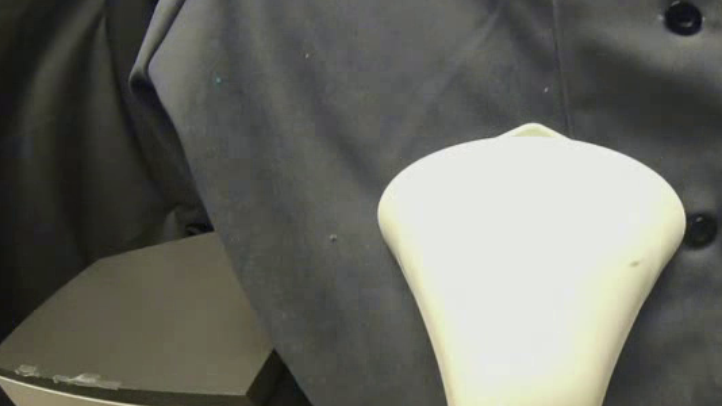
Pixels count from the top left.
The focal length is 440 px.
**Not the pixel distance, the real one: how far is the white garment steamer @ (529, 310) from the short-sleeved shirt @ (456, 39), in centimeters?**
12.1

**How far back from the lens is the white garment steamer @ (529, 310), in centimeters?**
11.3

**Say the depth of the spot at pixel (294, 73). Measure in centimeters.**
18.7

**Looking at this photo, is the short-sleeved shirt @ (456, 39) farther from the camera than the spot at pixel (346, 305)? (yes/no)**
no

